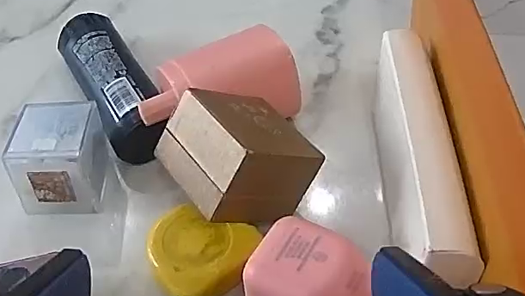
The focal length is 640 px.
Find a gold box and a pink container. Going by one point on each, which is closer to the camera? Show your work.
Gold box: pixel (241, 157), depth ≈ 28.7 cm
Pink container: pixel (236, 67), depth ≈ 35.6 cm
Depths: 28.7 < 35.6
Answer: gold box
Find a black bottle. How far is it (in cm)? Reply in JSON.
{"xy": [103, 84], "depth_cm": 38.9}
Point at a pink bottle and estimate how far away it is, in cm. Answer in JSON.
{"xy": [309, 278], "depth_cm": 26.2}
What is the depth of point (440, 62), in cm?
33.4
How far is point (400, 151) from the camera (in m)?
0.308
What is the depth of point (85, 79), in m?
0.407
